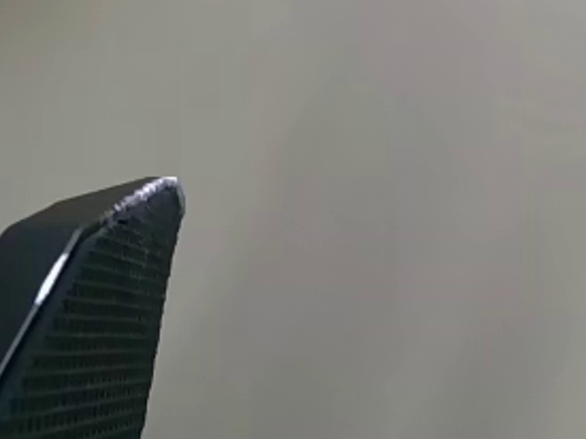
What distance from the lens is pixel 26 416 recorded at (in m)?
0.066

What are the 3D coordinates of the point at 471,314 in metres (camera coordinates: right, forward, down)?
(0.050, 0.234, 0.026)

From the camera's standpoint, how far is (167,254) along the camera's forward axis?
10.2 centimetres

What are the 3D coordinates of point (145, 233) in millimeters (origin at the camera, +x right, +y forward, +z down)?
(-16, 94, 1)

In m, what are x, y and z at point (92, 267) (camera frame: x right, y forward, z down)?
(-0.018, 0.077, 0.004)

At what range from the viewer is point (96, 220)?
8.1cm

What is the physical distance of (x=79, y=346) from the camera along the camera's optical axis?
74 millimetres

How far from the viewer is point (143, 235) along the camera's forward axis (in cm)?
9.3

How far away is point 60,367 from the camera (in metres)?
0.071

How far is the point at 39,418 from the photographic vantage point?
6.8 centimetres

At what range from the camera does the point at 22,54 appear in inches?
12.99

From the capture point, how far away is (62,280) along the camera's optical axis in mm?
73
